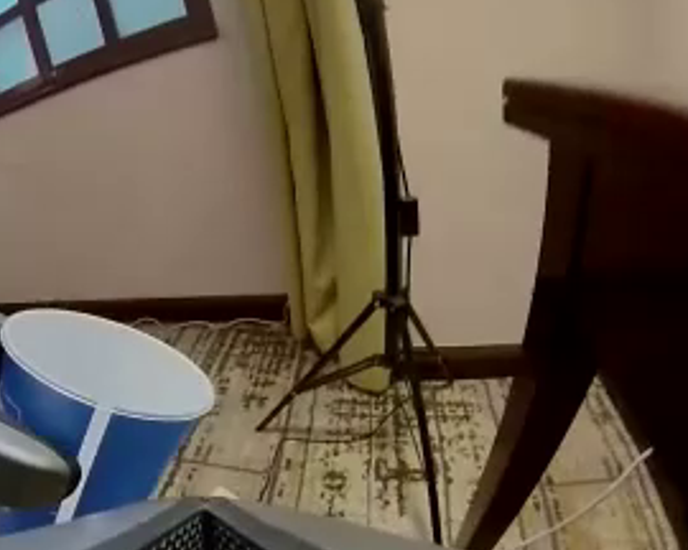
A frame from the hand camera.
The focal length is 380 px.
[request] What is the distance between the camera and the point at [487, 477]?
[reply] 368 mm
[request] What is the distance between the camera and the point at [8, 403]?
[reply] 97 mm
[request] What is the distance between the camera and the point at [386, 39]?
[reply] 472 mm
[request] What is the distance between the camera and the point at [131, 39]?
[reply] 884 mm
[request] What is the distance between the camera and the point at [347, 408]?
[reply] 937 mm
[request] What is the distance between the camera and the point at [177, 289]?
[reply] 1257 mm
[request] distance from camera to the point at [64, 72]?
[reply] 905 mm
